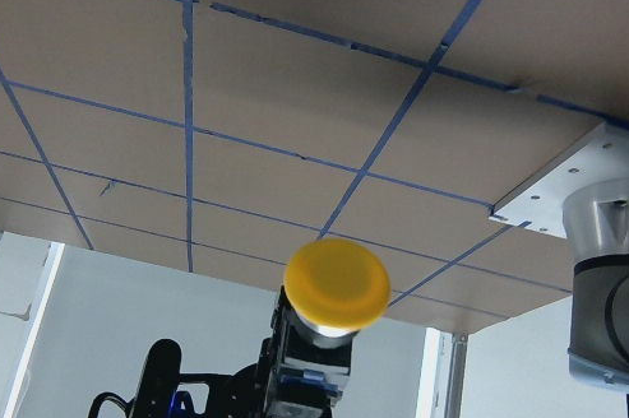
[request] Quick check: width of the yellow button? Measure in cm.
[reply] 6 cm
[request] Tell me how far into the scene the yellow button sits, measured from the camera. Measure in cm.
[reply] 31 cm
